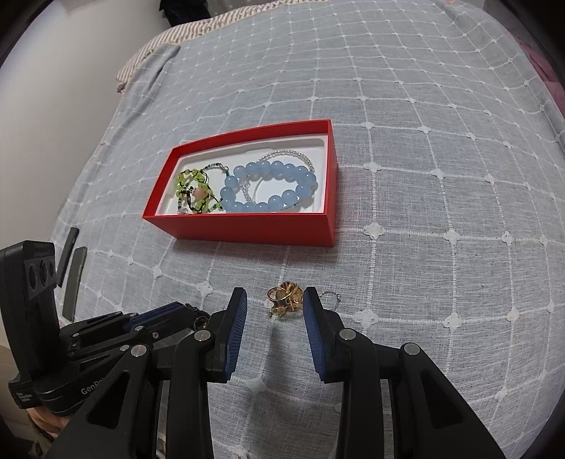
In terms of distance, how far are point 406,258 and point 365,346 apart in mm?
105

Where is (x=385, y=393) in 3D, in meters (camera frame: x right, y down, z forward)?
(0.077, 0.110, 0.109)

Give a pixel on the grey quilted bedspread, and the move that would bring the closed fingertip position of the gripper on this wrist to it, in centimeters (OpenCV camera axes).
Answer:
[423,176], offset (14.2, -9.6, 4.0)

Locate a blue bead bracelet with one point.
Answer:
(272, 188)

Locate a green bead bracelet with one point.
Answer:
[194,192]

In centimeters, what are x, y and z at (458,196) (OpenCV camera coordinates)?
(17.0, -3.9, 14.7)

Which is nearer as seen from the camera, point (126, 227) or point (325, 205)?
point (325, 205)

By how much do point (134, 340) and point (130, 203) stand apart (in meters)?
0.280

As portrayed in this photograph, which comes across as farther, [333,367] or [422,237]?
[422,237]

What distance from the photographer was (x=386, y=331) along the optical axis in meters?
0.130

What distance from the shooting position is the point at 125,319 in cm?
14.2

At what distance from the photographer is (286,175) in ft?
0.555

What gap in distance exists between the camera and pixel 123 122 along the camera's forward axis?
52.9 cm

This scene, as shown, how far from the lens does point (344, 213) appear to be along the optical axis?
0.595 ft

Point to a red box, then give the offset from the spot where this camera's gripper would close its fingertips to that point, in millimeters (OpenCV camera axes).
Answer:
[247,231], offset (-25, -41, 45)

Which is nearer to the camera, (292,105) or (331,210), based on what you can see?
(331,210)

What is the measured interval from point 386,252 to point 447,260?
0.180 feet

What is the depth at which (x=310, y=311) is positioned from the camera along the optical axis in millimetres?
102

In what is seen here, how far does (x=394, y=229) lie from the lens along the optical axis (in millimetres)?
159

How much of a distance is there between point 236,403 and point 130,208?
322mm

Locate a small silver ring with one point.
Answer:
[332, 298]

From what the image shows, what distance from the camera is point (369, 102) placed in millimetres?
235
